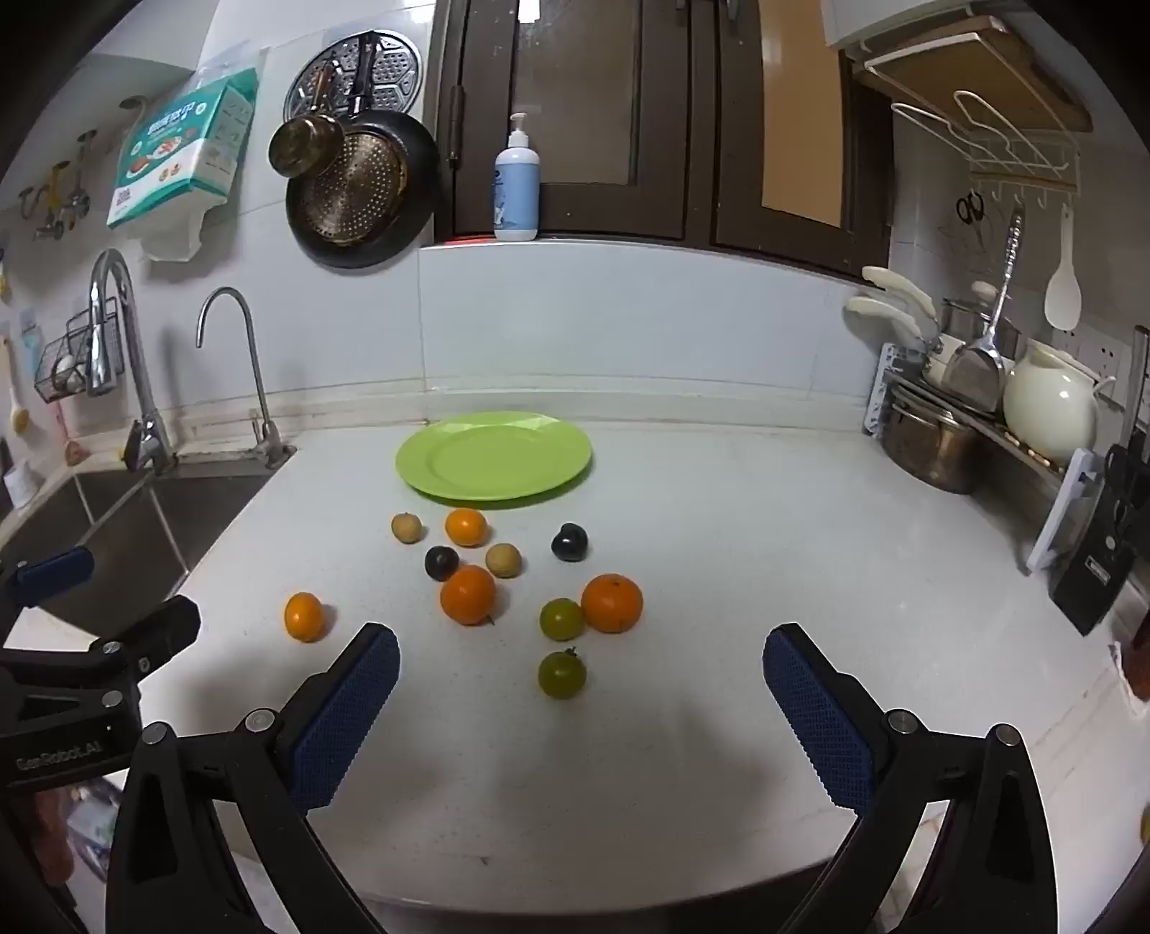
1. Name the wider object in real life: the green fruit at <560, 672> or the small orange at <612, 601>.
the small orange
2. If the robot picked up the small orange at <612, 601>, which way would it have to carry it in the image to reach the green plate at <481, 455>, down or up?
up
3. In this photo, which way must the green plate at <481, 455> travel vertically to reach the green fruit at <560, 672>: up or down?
down
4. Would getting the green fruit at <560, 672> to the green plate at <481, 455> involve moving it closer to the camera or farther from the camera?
farther
